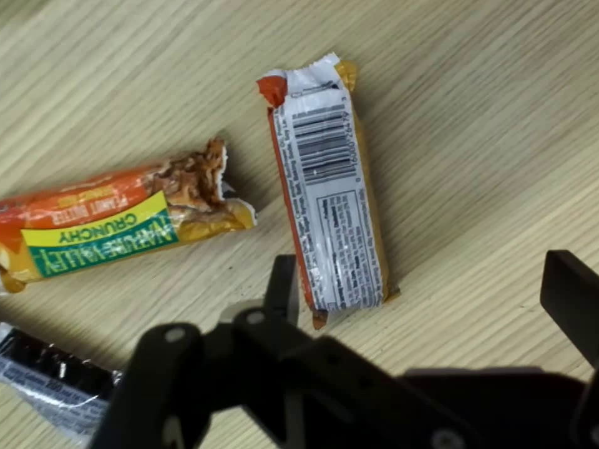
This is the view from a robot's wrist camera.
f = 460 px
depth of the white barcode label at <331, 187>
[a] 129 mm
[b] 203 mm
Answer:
[b]
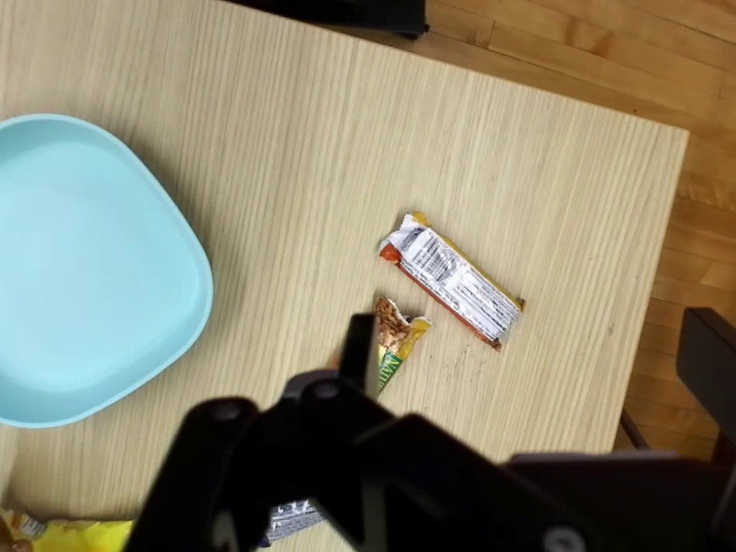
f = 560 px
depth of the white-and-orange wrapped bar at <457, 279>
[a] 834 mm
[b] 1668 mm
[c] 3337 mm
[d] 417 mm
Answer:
[d]
